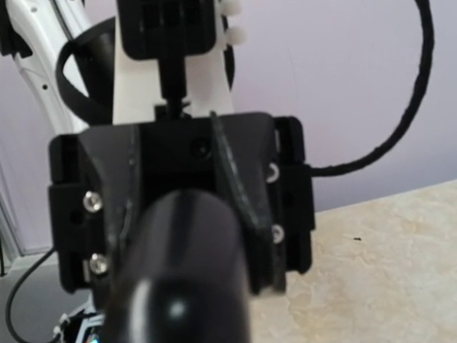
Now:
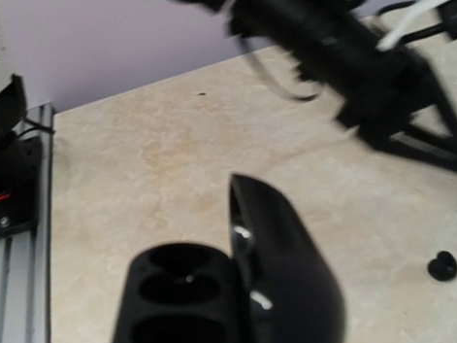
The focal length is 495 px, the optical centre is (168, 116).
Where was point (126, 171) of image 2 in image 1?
[270, 327]
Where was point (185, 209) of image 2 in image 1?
out of view
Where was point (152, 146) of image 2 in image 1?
[301, 299]
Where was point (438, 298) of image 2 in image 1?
out of view
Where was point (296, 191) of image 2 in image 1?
out of view
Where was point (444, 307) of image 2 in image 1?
out of view
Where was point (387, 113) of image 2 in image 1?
out of view
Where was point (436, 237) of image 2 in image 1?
out of view
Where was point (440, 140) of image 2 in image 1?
out of view
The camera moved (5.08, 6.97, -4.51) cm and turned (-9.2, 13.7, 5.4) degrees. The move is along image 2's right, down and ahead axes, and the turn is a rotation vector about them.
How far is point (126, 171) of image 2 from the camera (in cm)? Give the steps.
Same point in image 1: (270, 327)
Lens distortion: too large to triangulate
Estimated depth ≈ 58.7 cm
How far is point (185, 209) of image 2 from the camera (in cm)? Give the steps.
Same point in image 1: out of view, so can't triangulate
Estimated depth ≈ 50.1 cm
